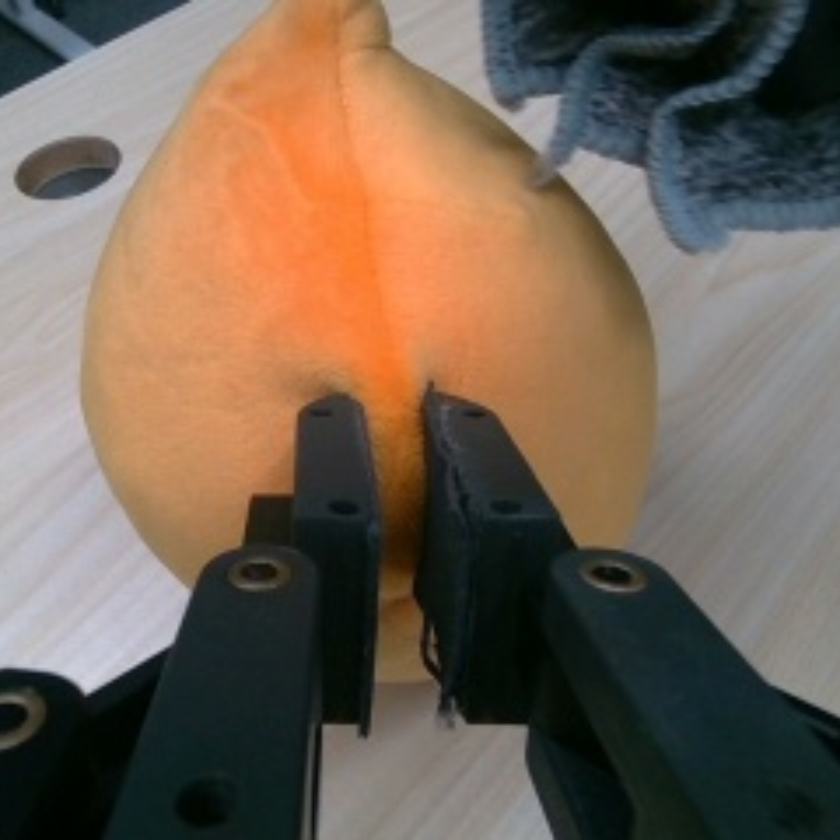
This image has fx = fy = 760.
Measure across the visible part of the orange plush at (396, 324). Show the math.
Real span ≈ 8.2 cm
Edges: (167, 563), (531, 185)
Span in pixels = √((531 − 167)² + (563 − 185)²) = 525 px
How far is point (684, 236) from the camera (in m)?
0.118
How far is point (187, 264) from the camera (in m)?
0.109
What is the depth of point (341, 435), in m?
0.092
